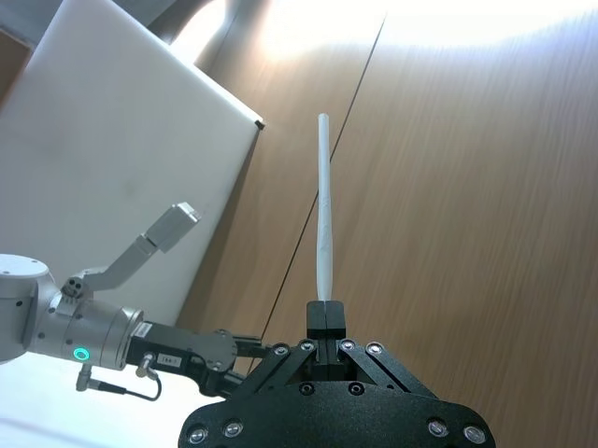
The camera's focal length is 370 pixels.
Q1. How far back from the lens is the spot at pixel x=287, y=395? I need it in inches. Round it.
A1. The camera sees the spot at pixel x=287, y=395 at a depth of 4in.

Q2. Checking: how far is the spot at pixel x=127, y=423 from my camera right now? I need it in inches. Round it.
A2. The spot at pixel x=127, y=423 has a depth from the camera of 21in.

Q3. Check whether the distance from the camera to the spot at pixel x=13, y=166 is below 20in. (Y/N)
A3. N

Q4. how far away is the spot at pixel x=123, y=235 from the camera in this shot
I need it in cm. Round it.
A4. Relative to the camera, the spot at pixel x=123, y=235 sits at a depth of 85cm.

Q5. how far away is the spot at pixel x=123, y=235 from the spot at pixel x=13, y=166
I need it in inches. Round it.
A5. distance from the spot at pixel x=13, y=166 to the spot at pixel x=123, y=235 is roughly 10in

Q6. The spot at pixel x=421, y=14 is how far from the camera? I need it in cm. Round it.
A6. The camera is separated from the spot at pixel x=421, y=14 by 73cm.

